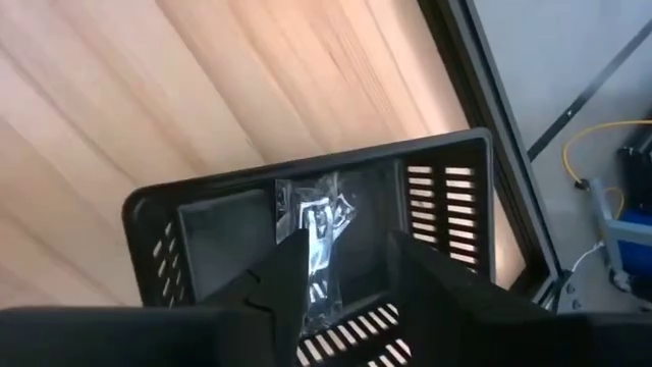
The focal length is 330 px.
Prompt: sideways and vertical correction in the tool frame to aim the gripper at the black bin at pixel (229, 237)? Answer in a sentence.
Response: To line the gripper up with the black bin at pixel (229, 237) in its own frame, it should move 55mm to the left and 23mm down.

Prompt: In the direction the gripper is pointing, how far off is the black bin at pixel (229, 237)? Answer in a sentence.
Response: The remaining forward travel before the fingers are even with the black bin at pixel (229, 237) is 44mm.

